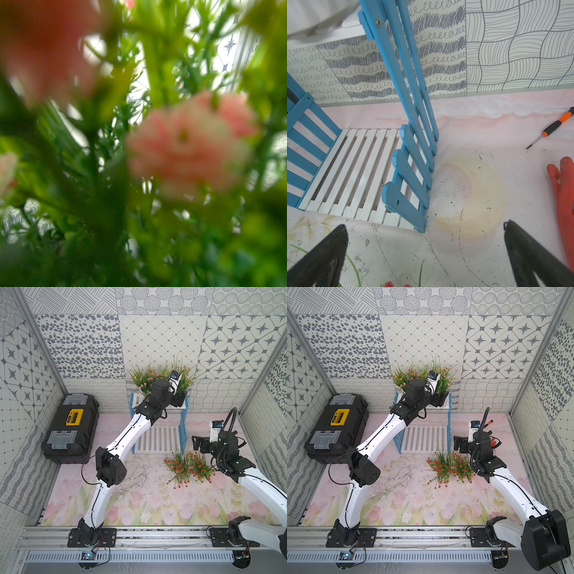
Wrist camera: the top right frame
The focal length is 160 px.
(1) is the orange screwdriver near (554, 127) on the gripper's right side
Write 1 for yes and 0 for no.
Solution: 1
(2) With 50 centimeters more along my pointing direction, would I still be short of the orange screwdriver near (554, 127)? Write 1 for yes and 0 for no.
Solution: 0
